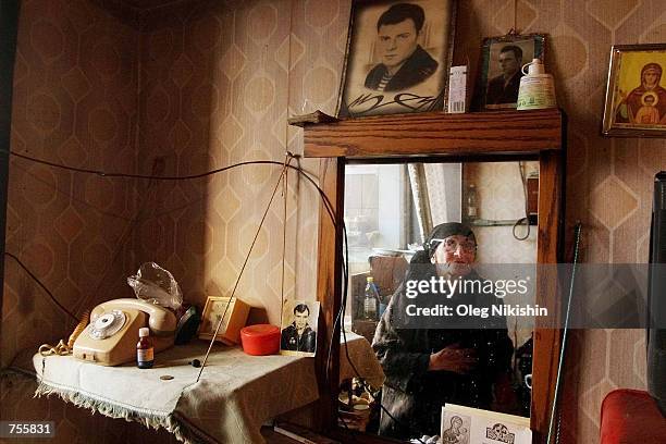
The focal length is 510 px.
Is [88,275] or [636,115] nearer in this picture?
[636,115]

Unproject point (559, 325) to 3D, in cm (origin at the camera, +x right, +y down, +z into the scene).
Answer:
(53, 24, 121)

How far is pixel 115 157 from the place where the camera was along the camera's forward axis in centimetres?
185

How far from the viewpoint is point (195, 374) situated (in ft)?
4.23

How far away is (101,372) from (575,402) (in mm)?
1167

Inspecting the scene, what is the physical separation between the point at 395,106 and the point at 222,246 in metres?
0.75

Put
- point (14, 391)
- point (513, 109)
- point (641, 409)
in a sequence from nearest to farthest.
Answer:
point (641, 409), point (513, 109), point (14, 391)

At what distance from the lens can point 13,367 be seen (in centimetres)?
152

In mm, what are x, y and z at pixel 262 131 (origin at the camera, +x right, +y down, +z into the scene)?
(-226, -292, 1655)

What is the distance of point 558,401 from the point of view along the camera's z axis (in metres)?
1.21

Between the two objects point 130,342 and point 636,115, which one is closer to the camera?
point 636,115

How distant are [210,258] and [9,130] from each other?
0.71 m

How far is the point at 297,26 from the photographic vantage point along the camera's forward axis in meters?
1.61

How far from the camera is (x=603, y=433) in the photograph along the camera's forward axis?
1021 mm

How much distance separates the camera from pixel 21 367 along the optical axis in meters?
1.51

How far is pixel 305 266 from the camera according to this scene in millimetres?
1578

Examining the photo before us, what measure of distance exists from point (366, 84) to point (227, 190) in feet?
1.93

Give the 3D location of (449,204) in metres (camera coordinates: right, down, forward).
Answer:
(0.30, -0.05, 1.32)

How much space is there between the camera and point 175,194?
5.96ft

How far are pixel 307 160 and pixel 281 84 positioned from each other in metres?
0.27

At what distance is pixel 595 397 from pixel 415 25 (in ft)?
3.45

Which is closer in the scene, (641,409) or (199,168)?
(641,409)

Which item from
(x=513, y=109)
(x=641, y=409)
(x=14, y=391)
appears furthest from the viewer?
(x=14, y=391)
